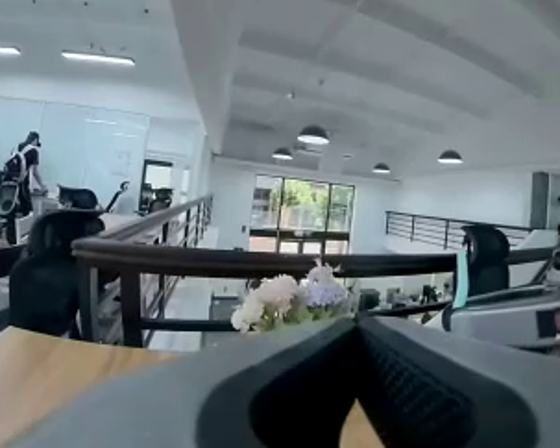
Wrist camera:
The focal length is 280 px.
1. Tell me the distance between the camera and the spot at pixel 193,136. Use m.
5.26 m
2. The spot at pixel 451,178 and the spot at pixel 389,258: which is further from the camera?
The spot at pixel 451,178
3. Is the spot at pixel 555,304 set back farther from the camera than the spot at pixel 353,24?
No
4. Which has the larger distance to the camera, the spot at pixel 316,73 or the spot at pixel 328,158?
The spot at pixel 328,158
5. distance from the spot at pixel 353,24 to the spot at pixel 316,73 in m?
1.37 m
